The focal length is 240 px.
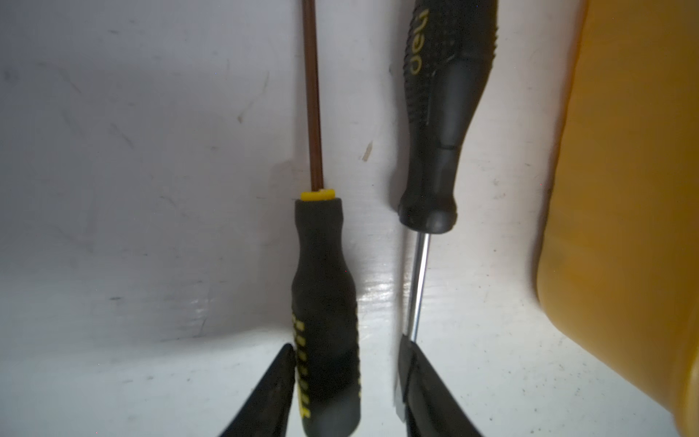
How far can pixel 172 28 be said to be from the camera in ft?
0.264

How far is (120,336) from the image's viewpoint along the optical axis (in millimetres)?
95

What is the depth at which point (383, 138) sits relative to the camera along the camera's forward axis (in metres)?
0.104

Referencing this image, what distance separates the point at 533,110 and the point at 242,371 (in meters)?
0.178

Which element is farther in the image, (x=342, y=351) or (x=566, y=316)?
(x=566, y=316)

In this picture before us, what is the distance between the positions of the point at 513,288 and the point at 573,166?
0.066 m

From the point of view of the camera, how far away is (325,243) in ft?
0.292

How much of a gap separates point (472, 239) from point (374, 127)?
2.88 inches

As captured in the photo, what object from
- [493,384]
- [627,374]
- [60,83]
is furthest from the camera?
[493,384]

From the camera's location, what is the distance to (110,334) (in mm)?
94

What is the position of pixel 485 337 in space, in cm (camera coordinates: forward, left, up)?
(14.1, -7.9, -6.7)

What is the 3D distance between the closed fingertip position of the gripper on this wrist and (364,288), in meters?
0.028

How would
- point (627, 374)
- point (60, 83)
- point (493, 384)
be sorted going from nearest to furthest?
point (60, 83), point (627, 374), point (493, 384)

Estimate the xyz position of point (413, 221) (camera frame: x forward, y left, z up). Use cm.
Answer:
(9.7, -2.6, -0.3)

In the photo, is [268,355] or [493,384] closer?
[268,355]

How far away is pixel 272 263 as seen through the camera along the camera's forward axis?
10.3cm

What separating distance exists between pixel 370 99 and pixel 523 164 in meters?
0.085

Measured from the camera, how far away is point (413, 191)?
0.097 meters

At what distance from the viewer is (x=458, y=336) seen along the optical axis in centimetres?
13.6

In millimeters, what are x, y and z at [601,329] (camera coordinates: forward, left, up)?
(104, -108, -46)

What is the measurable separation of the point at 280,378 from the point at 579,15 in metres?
0.192

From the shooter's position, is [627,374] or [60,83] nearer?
[60,83]

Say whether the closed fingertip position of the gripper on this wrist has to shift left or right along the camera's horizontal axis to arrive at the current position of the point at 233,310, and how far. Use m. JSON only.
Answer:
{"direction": "left", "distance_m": 0.048}

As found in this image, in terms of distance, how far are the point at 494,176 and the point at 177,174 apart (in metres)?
0.138

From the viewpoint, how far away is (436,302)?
0.128 m

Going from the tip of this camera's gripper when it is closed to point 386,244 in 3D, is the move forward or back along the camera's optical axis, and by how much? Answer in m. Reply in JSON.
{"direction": "forward", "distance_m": 0.019}

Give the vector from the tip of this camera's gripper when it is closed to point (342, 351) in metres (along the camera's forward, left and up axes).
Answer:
(-0.004, 0.002, 0.003)
